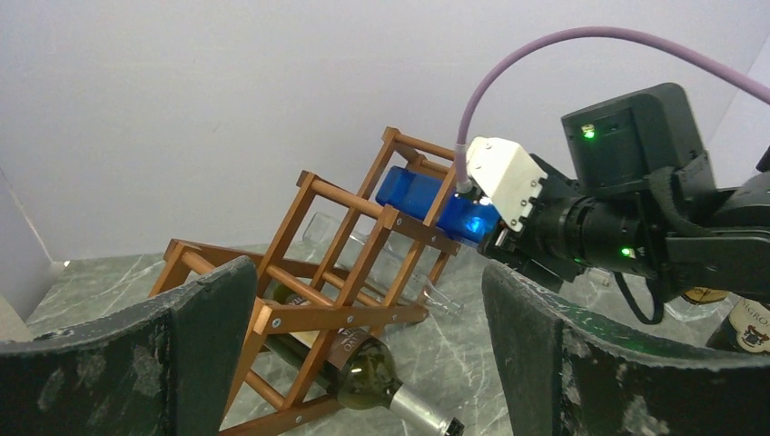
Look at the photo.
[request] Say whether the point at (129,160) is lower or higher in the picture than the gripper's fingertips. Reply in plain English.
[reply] In the picture, the point at (129,160) appears higher than the gripper's fingertips.
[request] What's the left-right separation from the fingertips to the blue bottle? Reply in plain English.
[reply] 3.7 cm to the right to line up with the blue bottle.
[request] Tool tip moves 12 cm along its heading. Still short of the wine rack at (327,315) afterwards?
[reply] Nope.
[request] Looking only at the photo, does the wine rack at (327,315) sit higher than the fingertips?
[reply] Nope.
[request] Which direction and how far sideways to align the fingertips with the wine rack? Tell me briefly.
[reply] About 4.7 cm to the left, I think.
